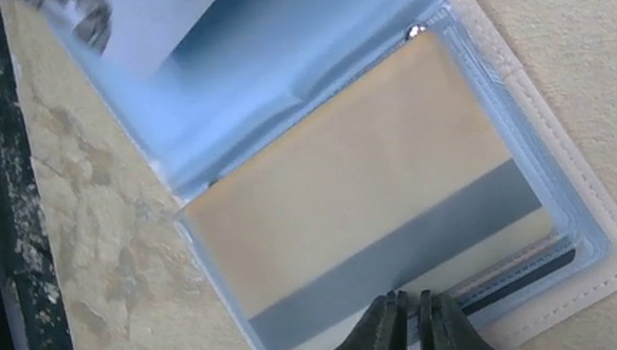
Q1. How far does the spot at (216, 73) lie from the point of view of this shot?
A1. Maybe 17.3 cm.

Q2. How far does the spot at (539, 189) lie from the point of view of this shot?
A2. Maybe 13.5 cm.

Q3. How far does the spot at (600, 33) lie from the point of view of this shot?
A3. Maybe 13.4 cm.

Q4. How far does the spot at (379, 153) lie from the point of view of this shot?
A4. Maybe 14.9 cm.

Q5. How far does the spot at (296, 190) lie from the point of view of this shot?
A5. Maybe 16.1 cm.

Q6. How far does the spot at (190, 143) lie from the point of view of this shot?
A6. Maybe 18.1 cm.

